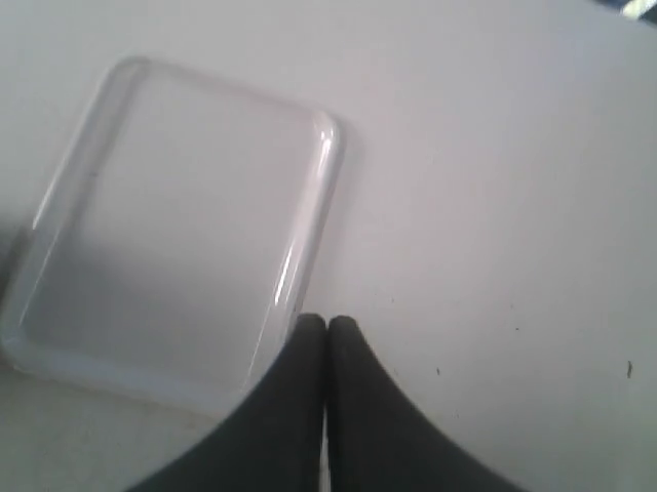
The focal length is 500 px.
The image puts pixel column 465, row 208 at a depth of 43 centimetres.
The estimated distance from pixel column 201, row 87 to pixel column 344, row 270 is 19 centimetres.
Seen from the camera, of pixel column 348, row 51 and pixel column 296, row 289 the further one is pixel column 348, row 51.
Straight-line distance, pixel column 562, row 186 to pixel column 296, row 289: 25 centimetres.
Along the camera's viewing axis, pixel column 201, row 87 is 42 centimetres out.
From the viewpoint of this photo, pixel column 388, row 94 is 44 centimetres away.
